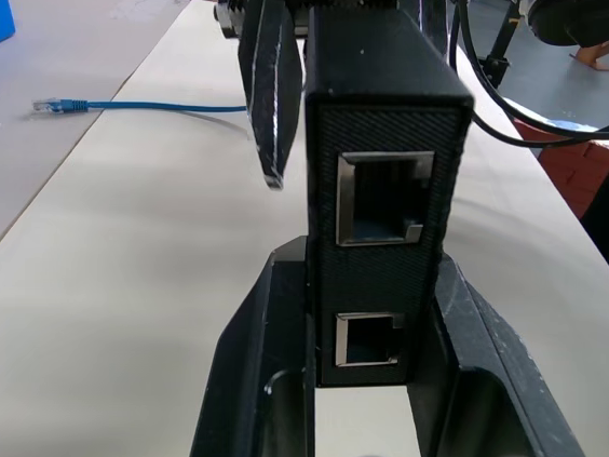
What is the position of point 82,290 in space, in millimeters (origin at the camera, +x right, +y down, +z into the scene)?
(-115, 32, 223)

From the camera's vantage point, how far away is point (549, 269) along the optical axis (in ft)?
0.918

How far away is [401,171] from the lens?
0.193ft

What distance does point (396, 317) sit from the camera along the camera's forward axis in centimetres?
6.9

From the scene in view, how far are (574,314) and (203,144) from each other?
28.3cm

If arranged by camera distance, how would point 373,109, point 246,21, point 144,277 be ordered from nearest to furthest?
point 373,109 < point 246,21 < point 144,277

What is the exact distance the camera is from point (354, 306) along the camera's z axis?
0.223 feet

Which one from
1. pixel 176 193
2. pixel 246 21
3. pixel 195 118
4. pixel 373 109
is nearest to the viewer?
pixel 373 109

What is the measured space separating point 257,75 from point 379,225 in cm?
5.7

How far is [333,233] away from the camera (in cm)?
6.2

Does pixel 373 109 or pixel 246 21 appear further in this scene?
pixel 246 21

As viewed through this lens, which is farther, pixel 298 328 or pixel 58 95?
pixel 58 95

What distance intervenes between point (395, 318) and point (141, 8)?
0.617 metres

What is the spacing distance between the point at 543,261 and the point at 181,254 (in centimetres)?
23.7

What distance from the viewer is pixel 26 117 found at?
0.335 meters

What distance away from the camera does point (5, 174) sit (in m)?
0.283

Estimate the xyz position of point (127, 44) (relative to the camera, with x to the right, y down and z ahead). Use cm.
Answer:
(-19.0, -19.8, 46.0)

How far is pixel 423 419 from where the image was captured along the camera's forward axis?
0.234 ft

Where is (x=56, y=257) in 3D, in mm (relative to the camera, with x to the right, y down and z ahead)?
(-137, 16, 236)

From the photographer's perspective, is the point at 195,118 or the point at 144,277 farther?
the point at 195,118

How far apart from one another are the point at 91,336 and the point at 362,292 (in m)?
0.181

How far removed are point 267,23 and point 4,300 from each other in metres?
0.197

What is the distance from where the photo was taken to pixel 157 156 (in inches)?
12.42
